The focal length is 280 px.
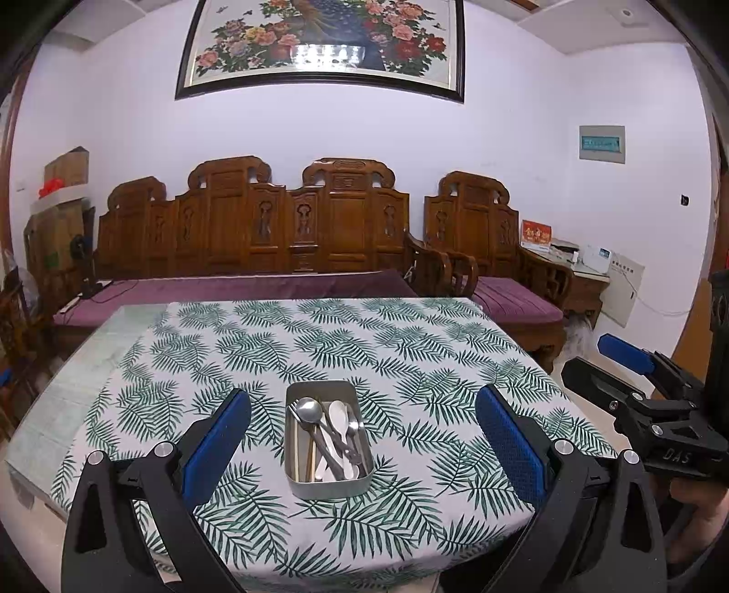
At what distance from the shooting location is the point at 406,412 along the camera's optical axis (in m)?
0.509

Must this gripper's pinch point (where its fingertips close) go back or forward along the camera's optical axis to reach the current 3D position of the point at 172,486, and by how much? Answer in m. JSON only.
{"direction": "back", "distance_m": 0.077}

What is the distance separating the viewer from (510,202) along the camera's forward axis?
1650 millimetres

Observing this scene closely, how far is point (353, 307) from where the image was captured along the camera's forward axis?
91.0 centimetres

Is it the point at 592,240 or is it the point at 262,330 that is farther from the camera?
the point at 592,240

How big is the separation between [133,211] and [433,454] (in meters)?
2.015

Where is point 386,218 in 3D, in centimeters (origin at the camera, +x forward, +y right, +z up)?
(155.6, 12.6, 52.8)

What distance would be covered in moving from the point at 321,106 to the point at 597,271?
2.073m

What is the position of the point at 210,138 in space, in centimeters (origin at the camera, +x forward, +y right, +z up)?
(124.8, -91.4, 101.9)

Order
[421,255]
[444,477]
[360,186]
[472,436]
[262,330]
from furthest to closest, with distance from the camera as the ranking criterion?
[360,186], [421,255], [262,330], [472,436], [444,477]

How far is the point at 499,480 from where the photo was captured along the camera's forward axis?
358mm

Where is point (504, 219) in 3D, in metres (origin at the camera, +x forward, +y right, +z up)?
(1.653, 0.946, 0.611)

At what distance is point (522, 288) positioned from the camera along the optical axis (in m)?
1.518

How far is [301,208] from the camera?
146.9 cm

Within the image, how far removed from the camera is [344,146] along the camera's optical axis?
4.624 ft

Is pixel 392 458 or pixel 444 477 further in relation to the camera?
pixel 392 458

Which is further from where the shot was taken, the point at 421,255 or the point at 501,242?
the point at 501,242

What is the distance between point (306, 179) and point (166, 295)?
98.2 cm

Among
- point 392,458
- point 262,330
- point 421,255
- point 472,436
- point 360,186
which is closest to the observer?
point 392,458

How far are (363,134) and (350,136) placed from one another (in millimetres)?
78

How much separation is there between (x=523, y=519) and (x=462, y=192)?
1707 mm

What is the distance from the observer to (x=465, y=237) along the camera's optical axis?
1.644m

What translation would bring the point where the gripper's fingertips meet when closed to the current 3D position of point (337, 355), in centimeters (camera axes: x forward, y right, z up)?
(53.3, -6.4, -7.3)

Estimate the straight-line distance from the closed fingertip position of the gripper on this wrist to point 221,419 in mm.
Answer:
67

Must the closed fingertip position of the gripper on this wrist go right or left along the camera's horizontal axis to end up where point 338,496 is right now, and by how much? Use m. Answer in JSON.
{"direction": "left", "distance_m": 0.037}

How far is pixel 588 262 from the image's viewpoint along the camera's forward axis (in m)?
1.519

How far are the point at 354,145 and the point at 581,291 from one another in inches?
65.13
